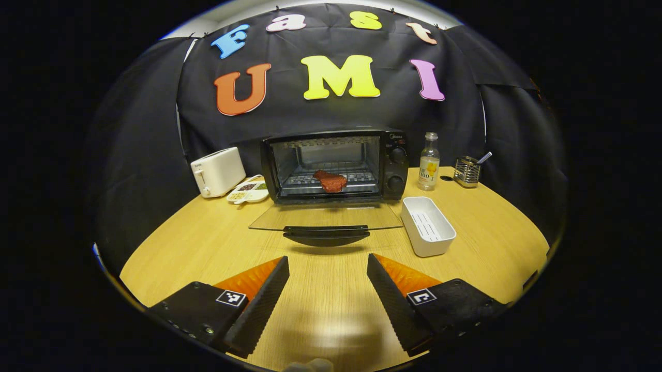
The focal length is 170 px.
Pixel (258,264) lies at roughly twenty-three centimetres from the camera.
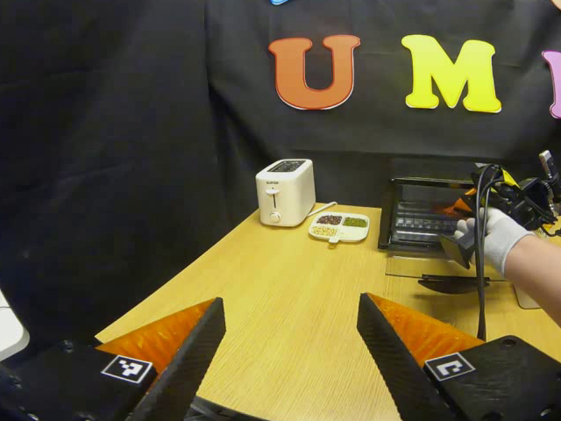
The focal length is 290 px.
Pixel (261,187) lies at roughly seventy centimetres from the camera.
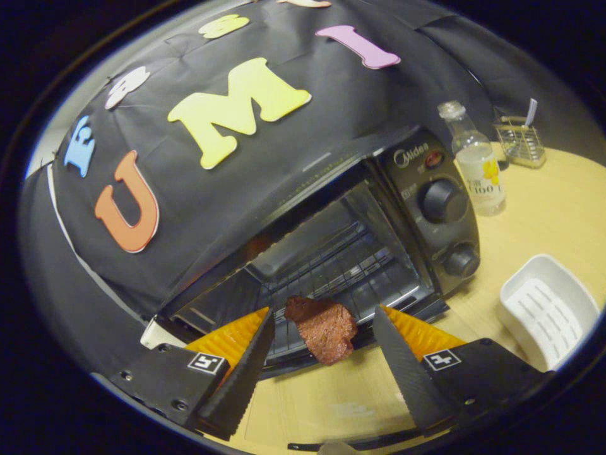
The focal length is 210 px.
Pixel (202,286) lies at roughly sixteen centimetres from the camera.
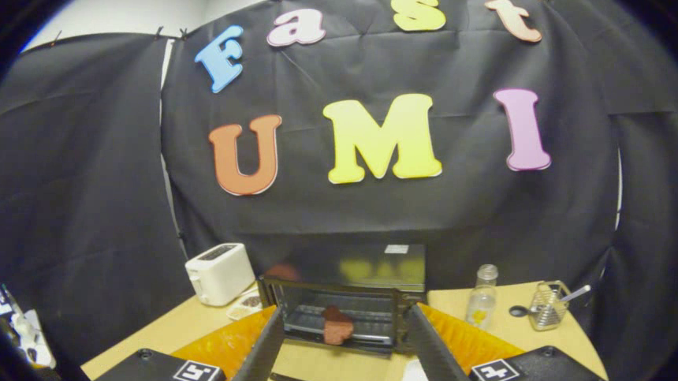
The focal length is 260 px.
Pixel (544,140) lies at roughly sixty centimetres from the camera.
